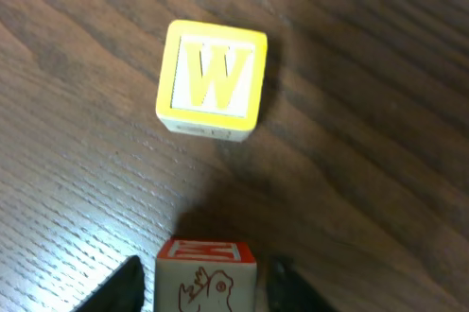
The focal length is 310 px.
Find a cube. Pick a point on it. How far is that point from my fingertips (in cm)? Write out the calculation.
Where the fingertips would meet: pixel (198, 281), depth ≈ 9.5 cm
Cube: pixel (214, 58), depth ≈ 8.9 cm
Forward = object depth - fingertip depth = 8.9 - 9.5 = -0.6 cm
Right of the fingertips ≈ 0.4 cm
Down from the fingertips ≈ -6.7 cm
Straight-line distance = √(forward² + right² + down²) = √((-0.6)² + 0.4² + (-6.7)²) = 6.7 cm
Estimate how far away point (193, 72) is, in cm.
8.9
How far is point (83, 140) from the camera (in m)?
0.121
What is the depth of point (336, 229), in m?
0.118
